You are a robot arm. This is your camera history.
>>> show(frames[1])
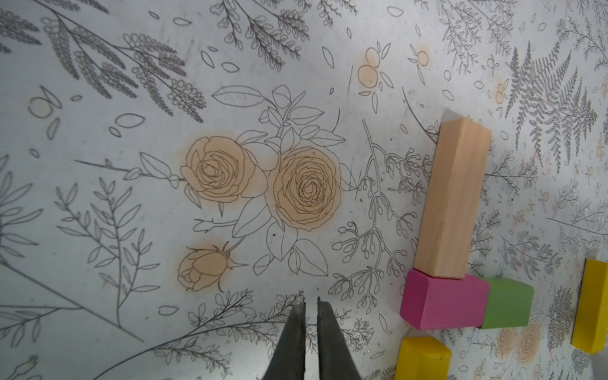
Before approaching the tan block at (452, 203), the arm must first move 8.4cm right and 2.6cm up.
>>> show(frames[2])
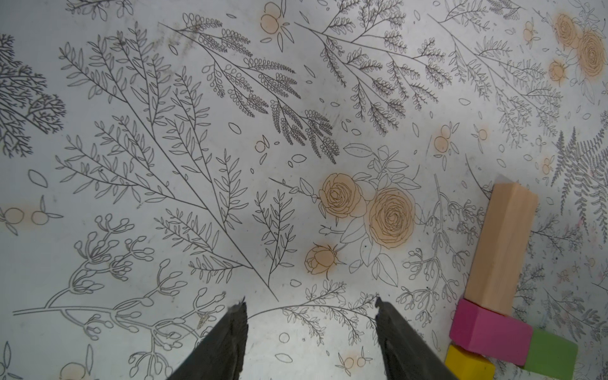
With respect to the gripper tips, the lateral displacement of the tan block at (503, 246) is 14.2cm right.
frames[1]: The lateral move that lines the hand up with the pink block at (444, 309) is 8.1cm right.
